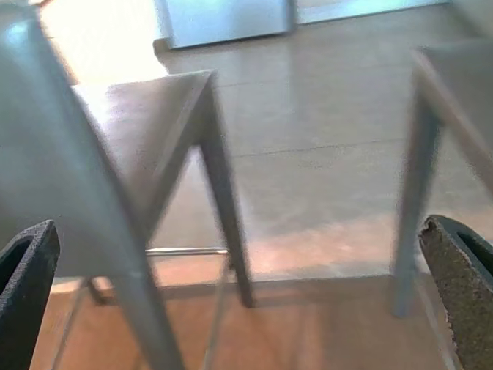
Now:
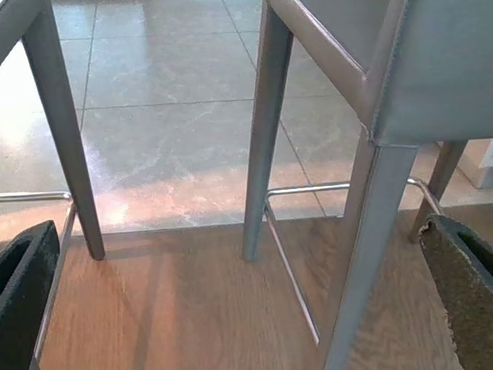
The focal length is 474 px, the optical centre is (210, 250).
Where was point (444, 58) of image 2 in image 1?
out of view
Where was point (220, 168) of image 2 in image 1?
[367, 216]
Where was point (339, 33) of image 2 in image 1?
[489, 140]
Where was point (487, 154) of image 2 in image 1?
out of view
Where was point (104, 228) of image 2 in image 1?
[253, 276]
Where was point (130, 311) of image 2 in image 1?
[278, 359]
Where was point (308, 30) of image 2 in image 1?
[458, 128]
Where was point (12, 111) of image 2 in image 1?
hidden
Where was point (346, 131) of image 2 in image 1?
out of view
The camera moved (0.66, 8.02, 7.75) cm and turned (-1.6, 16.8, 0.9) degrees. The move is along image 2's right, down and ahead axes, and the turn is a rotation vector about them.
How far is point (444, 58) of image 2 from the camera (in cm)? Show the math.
Match in image 1: out of view, so can't triangulate
Estimated depth ≈ 33.4 cm
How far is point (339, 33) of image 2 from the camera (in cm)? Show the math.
Match in image 1: (489, 140)
Lens distortion: small
With the camera's turn undone = (489, 140) rotated by (1.6, -16.8, -0.9) degrees = (325, 136)
Parallax in y = 136 − 33 = 103 px
Pixels from centre = 136 − 250 = -114 px
Depth = (focal length × move down − pixels from centre × move ahead) ÷ parallax = (474 × 8.02 − (-114) × 7.75) ÷ 103 = (3801.48 − (-883.5)) ÷ 103 = 4684.98 ÷ 103 = 45.5 cm
